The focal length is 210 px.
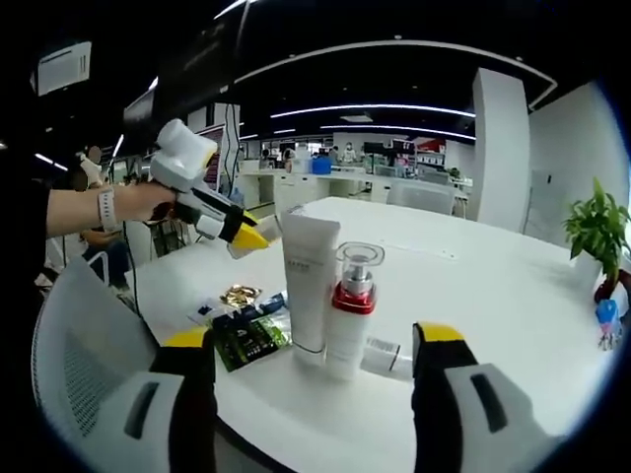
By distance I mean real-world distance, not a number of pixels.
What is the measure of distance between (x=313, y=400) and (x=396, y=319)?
188 mm

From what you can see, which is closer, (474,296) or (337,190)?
(474,296)

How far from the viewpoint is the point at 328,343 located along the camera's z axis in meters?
0.19

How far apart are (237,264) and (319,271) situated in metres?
0.35

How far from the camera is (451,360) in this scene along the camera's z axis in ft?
0.20

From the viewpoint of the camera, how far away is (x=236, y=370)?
20.9cm

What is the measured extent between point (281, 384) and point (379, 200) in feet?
7.59

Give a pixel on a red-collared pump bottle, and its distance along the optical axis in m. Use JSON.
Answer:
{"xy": [352, 310], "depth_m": 0.159}

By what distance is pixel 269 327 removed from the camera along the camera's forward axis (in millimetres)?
283

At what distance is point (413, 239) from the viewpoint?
618mm

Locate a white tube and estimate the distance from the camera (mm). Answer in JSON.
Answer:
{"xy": [311, 286], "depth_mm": 184}

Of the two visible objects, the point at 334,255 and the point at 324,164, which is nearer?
the point at 334,255

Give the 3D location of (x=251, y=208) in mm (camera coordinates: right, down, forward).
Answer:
(-1125, -509, 3669)

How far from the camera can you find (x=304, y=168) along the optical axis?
3.01m

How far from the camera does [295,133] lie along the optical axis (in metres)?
5.08

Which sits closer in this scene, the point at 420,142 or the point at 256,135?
the point at 420,142

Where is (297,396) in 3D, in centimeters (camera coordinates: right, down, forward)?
(-1.8, 17.9, 18.1)

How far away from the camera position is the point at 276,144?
501.6 cm

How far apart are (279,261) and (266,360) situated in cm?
27.8
